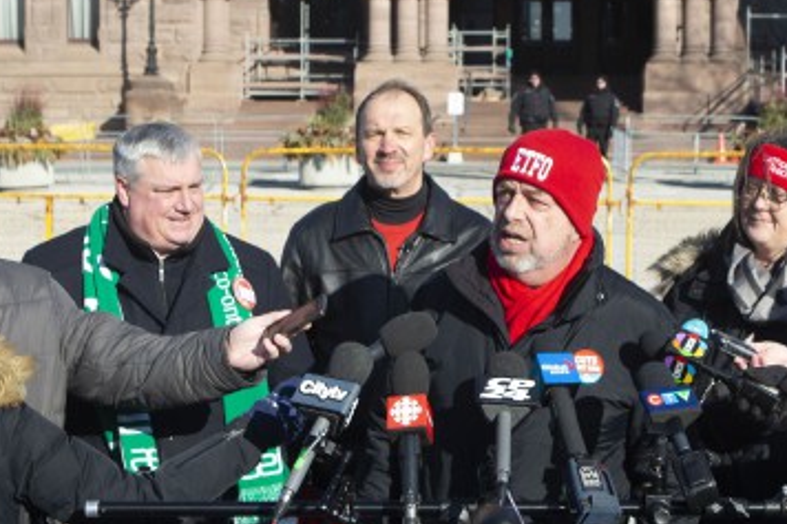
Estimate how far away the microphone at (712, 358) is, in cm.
296.1
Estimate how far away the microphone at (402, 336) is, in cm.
290.4
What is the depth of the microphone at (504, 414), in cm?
267.6
